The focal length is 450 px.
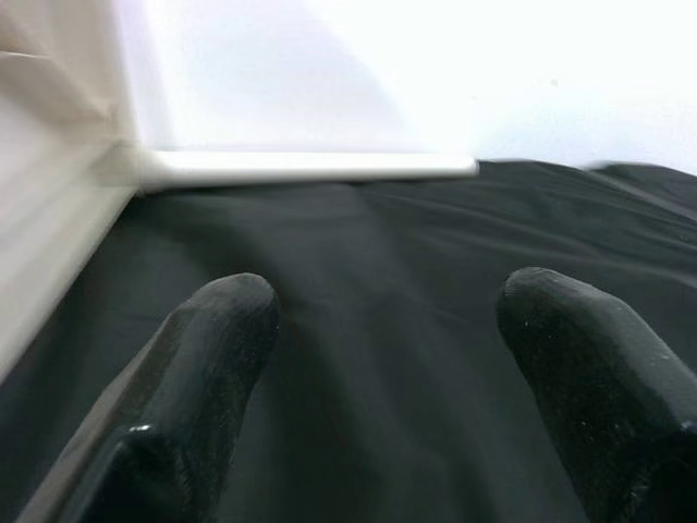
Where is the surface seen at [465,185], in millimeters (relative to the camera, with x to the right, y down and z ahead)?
(115, -78, 455)

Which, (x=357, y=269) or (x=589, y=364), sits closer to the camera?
(x=589, y=364)

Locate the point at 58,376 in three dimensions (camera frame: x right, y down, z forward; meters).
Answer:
(-0.132, 0.052, 0.197)

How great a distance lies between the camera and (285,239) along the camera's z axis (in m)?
0.327

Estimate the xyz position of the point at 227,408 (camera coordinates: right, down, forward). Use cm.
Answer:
(-2.0, 2.3, 7.0)

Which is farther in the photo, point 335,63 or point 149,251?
point 335,63

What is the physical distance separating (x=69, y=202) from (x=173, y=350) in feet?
0.993

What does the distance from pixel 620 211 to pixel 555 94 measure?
0.546 ft

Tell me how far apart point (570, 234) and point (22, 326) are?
37.6cm

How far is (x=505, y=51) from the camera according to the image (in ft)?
1.557

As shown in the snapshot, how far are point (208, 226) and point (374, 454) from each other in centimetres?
24.5

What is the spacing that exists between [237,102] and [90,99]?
0.470 ft

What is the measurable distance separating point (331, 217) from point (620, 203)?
30.1 centimetres

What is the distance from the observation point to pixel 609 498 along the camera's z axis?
0.211 ft

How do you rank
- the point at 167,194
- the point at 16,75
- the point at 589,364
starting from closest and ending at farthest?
1. the point at 589,364
2. the point at 16,75
3. the point at 167,194

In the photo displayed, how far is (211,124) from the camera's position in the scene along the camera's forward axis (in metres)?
0.468

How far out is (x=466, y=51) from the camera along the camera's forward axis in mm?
467

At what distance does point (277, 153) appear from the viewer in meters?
0.451

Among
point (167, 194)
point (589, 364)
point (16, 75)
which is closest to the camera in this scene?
point (589, 364)

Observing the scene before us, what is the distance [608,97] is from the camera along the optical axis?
1.697 feet

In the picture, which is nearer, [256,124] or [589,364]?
[589,364]

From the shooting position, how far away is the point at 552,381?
0.080 metres

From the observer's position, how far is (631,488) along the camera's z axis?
0.198 feet
